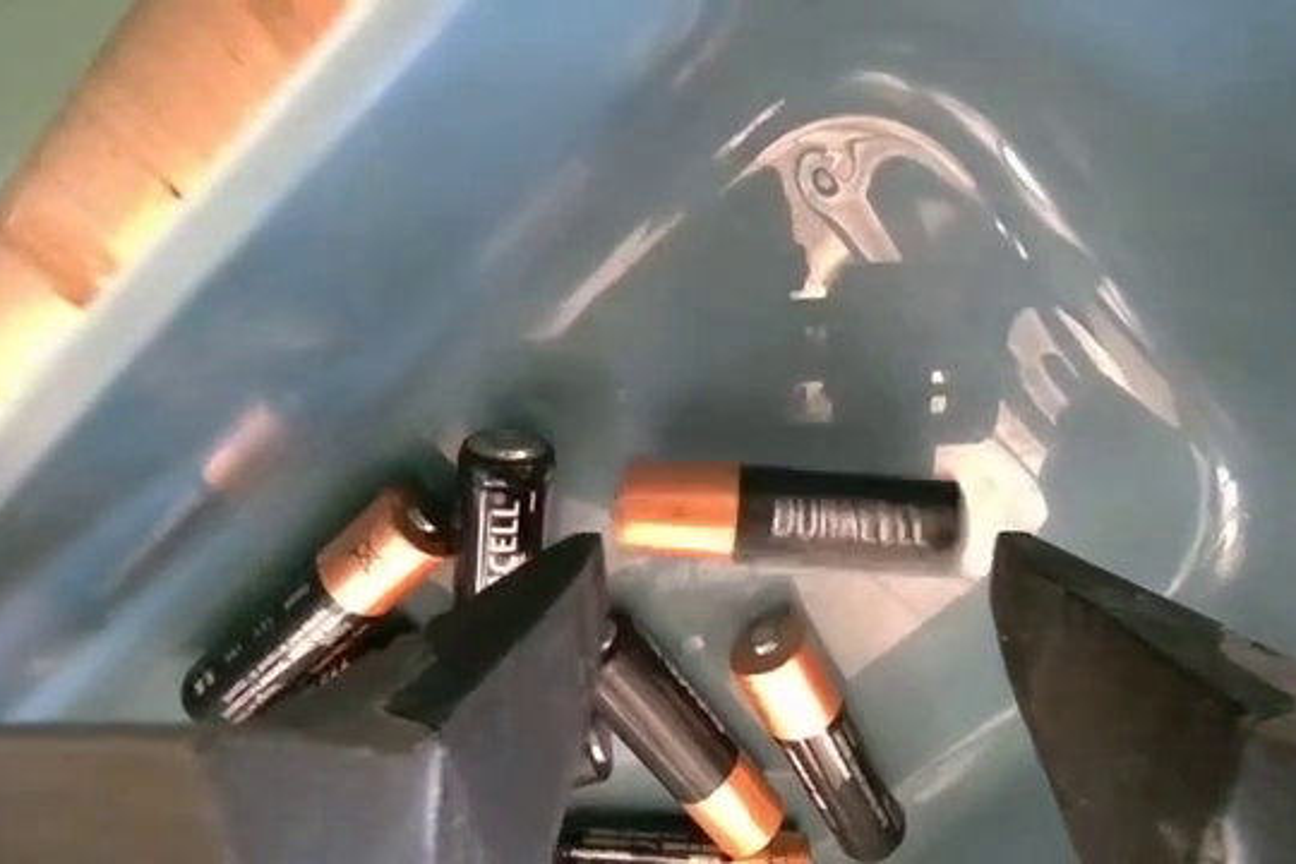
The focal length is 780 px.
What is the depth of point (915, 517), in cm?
11.0
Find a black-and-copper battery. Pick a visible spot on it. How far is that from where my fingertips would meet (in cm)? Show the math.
Where the fingertips would meet: at (797, 574), depth ≈ 10.9 cm
Black-and-copper battery: at (783, 668), depth ≈ 12.3 cm
Forward = object depth − fingertip depth = 12.3 − 10.9 = 1.4 cm
Right of the fingertips ≈ -0.1 cm
Down from the fingertips ≈ 1.7 cm
Distance = √(forward² + right² + down²) = √(1.4² + (-0.1)² + 1.7²) = 2.2 cm
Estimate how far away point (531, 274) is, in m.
0.111
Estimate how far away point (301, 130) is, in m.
0.103
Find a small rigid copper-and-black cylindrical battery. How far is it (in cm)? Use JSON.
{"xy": [505, 464], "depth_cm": 10.8}
